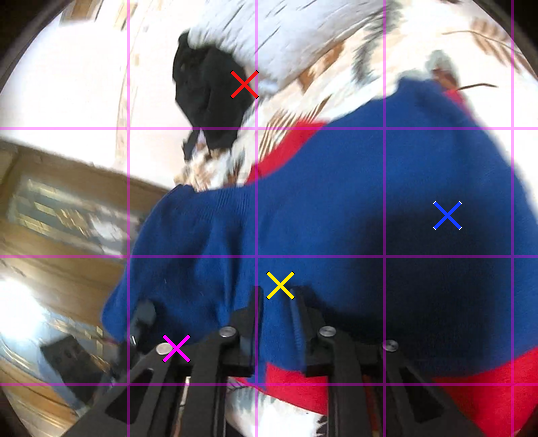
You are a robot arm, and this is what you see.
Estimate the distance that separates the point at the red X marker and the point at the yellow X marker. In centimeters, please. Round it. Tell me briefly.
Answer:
53cm or so.
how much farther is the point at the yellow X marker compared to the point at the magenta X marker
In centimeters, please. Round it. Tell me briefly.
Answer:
by 8cm
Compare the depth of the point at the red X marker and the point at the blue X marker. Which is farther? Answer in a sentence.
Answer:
The point at the red X marker sits farther back.
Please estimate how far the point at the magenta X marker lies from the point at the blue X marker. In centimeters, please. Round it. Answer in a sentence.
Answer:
It's about 14cm.
